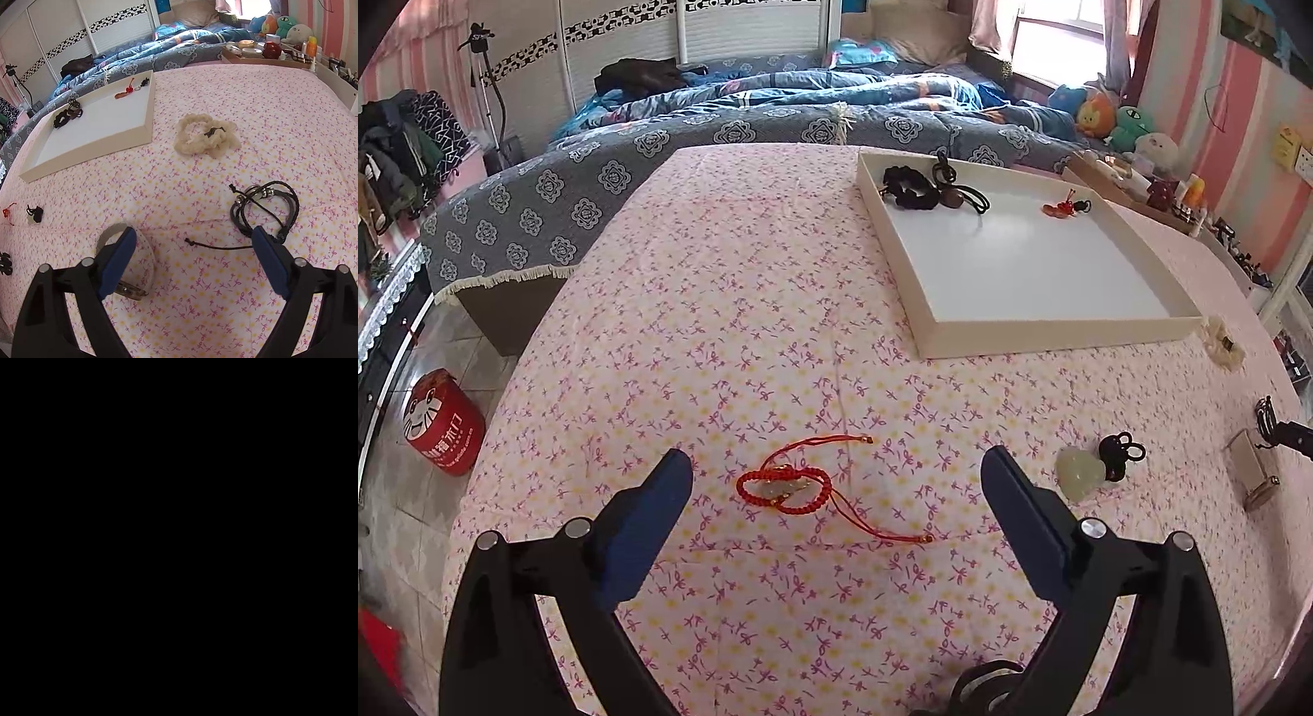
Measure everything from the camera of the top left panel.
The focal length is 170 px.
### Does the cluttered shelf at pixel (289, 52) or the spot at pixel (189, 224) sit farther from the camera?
cluttered shelf at pixel (289, 52)

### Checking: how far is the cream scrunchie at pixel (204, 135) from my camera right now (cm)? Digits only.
21.5

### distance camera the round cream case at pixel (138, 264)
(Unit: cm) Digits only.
15.2

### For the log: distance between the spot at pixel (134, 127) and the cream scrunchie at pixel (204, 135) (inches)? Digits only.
3.7

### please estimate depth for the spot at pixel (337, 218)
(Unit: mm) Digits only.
125

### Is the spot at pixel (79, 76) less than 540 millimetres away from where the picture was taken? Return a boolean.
False

